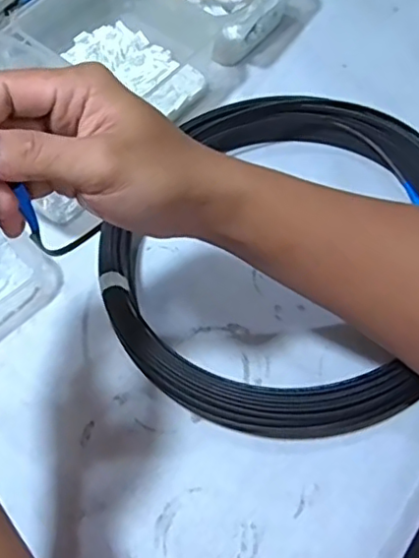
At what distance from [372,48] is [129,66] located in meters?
0.241

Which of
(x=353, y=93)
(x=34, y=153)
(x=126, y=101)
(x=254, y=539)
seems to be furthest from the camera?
(x=353, y=93)

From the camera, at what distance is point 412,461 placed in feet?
1.306

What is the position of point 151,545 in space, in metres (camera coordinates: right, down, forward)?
(-0.036, 0.169, 0.398)

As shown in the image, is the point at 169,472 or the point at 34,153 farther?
the point at 169,472

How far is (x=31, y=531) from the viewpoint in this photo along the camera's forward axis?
1.337 feet

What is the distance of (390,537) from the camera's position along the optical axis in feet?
1.246

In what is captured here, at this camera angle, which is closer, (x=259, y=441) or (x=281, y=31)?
(x=259, y=441)

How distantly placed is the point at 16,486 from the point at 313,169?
1.119 ft

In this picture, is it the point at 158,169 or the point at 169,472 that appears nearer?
the point at 158,169

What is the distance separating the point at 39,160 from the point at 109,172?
30mm

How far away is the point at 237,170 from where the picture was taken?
1.020ft

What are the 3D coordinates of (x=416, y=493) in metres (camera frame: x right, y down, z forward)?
(0.131, 0.136, 0.390)

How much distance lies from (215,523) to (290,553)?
50mm

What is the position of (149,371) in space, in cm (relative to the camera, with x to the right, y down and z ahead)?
(-4.1, 6.4, 42.9)

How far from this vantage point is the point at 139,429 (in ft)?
1.425

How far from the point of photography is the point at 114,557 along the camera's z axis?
399 mm

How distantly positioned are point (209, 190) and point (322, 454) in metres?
0.209

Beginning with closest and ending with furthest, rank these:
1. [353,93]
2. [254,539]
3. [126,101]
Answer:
[126,101]
[254,539]
[353,93]

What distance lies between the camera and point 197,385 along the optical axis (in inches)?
16.28

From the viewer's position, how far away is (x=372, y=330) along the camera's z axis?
35.1 centimetres

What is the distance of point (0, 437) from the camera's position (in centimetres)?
44.2
